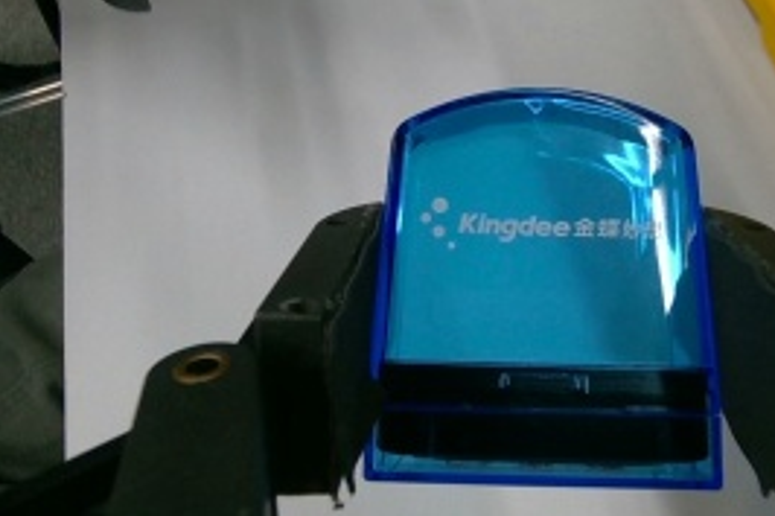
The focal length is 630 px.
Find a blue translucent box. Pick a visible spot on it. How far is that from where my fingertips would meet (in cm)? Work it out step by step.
Where the fingertips would meet: pixel (523, 252), depth ≈ 11.2 cm
Blue translucent box: pixel (546, 354), depth ≈ 8.0 cm
Ahead = object depth − fingertip depth = 8.0 − 11.2 = -3.2 cm
Right of the fingertips ≈ 0.0 cm
Down from the fingertips ≈ 1.1 cm
Straight-line distance = √(ahead² + right² + down²) = √((-3.2)² + 0.0² + 1.1²) = 3.4 cm
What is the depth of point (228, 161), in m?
0.290
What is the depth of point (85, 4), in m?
0.345
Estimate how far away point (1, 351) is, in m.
0.357
